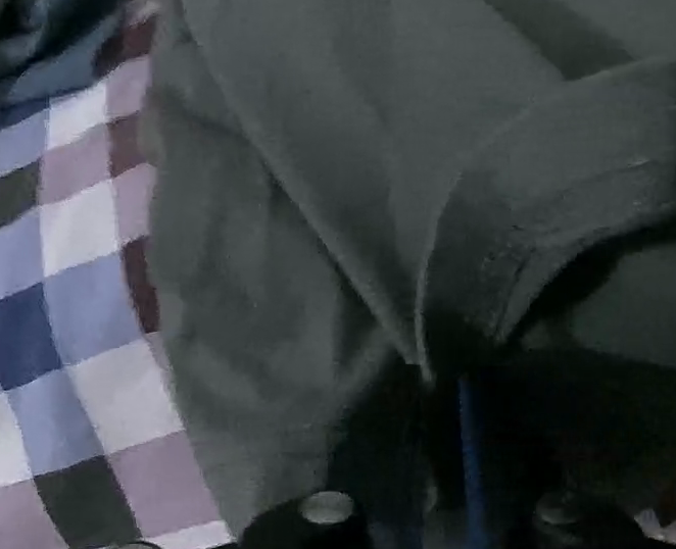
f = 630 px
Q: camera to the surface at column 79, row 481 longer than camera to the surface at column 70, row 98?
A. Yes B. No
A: B
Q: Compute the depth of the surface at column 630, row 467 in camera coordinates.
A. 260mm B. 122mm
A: B
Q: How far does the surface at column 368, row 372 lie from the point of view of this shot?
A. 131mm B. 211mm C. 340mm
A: A
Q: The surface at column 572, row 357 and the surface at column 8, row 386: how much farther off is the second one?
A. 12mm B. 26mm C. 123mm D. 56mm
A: B
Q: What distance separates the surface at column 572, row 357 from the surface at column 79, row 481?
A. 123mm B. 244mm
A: A
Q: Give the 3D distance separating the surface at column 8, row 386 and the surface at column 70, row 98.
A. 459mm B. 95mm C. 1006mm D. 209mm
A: B
